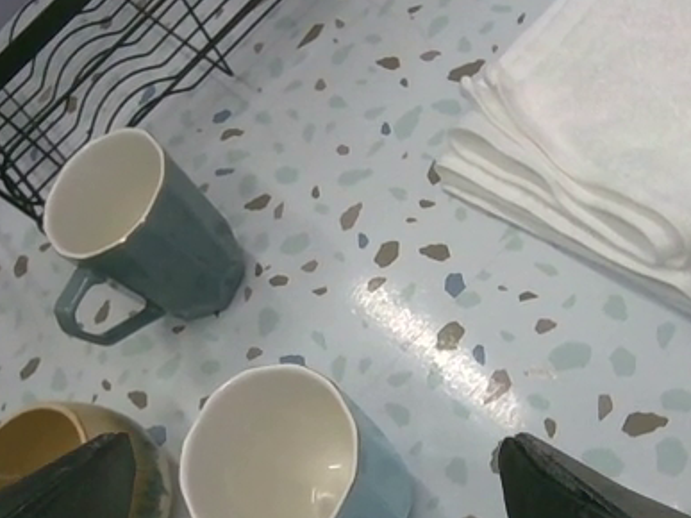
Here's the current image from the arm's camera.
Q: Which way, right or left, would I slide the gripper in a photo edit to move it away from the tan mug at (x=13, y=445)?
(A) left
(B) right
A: (B) right
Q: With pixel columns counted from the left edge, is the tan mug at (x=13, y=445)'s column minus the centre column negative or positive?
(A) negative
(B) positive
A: (A) negative
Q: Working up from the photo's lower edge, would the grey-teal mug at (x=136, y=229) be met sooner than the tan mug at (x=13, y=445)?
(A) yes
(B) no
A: (B) no
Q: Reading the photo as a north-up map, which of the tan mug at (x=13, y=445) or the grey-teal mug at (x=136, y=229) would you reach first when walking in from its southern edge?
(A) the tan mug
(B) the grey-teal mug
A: (A) the tan mug
